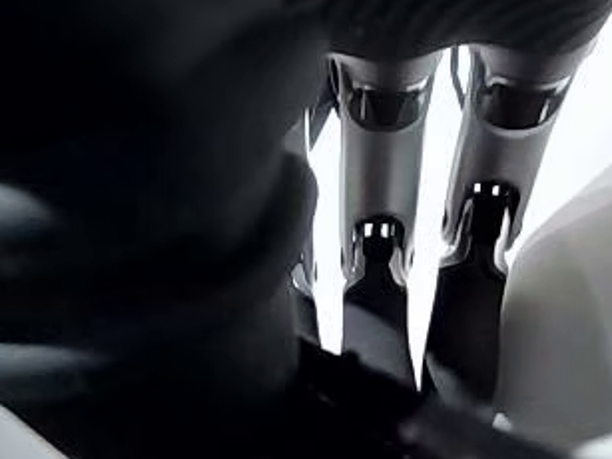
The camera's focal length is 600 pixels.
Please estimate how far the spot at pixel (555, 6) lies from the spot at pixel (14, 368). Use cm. I get 7.3 cm.
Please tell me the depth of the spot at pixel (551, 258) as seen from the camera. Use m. 0.152 m.
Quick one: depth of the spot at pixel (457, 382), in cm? It's 11.5 cm away.
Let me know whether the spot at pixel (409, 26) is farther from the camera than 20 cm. no
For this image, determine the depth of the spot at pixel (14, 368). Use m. The camera is 0.062 m from the spot at pixel (14, 368).
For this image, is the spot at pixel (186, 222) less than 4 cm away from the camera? no
